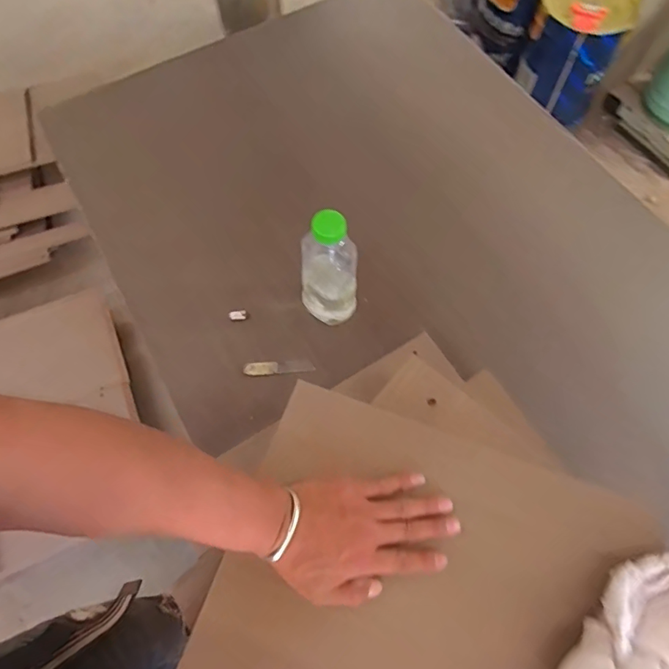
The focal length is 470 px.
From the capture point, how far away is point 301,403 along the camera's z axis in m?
0.52

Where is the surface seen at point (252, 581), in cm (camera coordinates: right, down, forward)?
(-7.7, 23.4, 44.6)

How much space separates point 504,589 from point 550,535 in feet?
0.23

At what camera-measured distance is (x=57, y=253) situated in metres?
1.39

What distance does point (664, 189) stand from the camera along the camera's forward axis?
5.003 ft

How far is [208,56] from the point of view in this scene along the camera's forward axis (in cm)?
97.2

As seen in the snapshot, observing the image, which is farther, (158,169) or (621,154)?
(621,154)

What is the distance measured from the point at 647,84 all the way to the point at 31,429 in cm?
202.1

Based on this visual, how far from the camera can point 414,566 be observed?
0.44 m

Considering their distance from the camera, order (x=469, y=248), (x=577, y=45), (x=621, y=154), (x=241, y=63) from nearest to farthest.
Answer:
(x=469, y=248), (x=241, y=63), (x=577, y=45), (x=621, y=154)

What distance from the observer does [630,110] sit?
5.174 feet

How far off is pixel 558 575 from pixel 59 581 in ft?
3.73

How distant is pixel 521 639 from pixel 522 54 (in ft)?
5.21

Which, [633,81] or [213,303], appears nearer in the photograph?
[213,303]

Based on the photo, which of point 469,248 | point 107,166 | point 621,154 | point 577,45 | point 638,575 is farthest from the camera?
point 621,154

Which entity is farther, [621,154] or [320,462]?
[621,154]

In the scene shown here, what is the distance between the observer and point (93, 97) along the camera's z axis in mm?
901

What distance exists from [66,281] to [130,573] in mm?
908

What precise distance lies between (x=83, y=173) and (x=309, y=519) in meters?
0.75

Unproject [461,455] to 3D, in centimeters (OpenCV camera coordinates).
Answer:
(13.8, 13.2, 51.0)

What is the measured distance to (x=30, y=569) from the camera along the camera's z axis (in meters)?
1.07

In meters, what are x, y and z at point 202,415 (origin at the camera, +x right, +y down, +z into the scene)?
(-0.194, 0.119, 0.690)

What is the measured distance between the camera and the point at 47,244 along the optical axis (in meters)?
1.35
